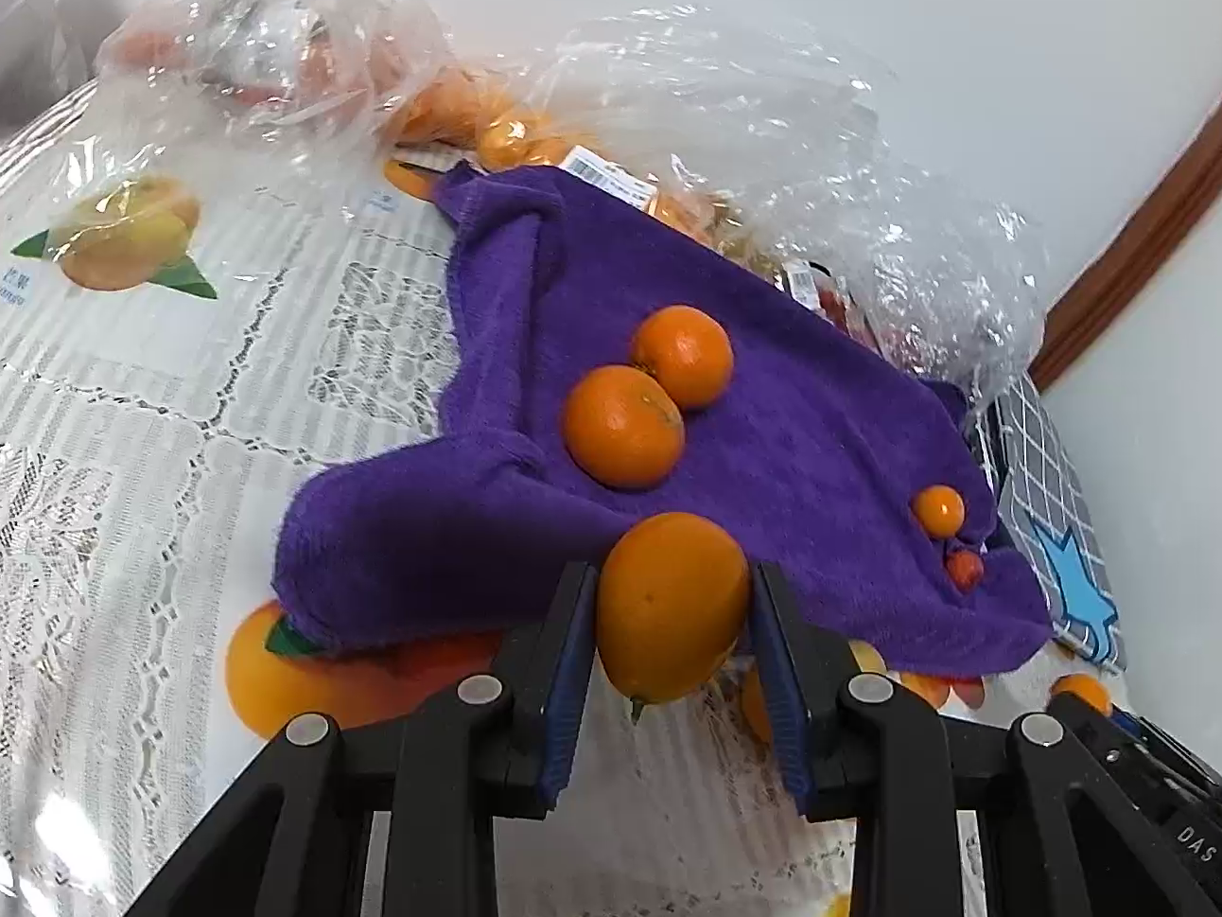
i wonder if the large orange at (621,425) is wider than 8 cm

No.

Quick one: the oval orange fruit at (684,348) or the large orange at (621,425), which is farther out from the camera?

The oval orange fruit sits farther back.

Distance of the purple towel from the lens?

Close to 11.8 cm.

